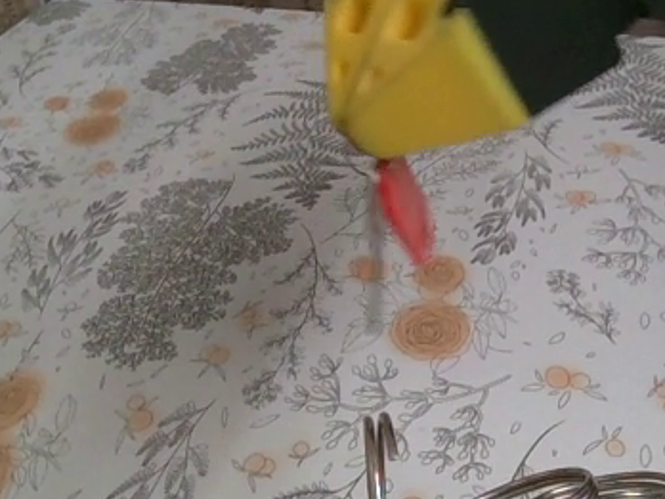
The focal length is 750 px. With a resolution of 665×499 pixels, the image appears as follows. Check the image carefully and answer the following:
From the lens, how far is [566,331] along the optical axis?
355 millimetres

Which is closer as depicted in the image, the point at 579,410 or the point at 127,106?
the point at 579,410

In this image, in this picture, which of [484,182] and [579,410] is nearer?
[579,410]

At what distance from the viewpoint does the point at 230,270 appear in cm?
41.3

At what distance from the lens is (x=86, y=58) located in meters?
0.630

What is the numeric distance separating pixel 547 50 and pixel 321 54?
0.452 m

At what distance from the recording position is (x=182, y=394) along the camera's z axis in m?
0.348

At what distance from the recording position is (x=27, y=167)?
510mm

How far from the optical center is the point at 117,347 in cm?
37.5

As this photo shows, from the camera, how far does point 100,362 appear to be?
0.368m

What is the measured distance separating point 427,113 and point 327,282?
23.5 centimetres

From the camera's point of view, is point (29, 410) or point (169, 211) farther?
point (169, 211)

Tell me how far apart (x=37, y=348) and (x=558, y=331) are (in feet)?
0.853

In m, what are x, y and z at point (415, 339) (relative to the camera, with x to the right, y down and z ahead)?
(0.041, 0.044, 0.361)

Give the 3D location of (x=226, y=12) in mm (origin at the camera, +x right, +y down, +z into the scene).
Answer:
(-94, -211, 679)

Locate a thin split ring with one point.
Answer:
(377, 473)

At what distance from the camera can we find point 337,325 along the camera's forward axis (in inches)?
14.69

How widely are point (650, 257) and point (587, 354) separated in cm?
8.2

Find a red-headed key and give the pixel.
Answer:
(407, 207)
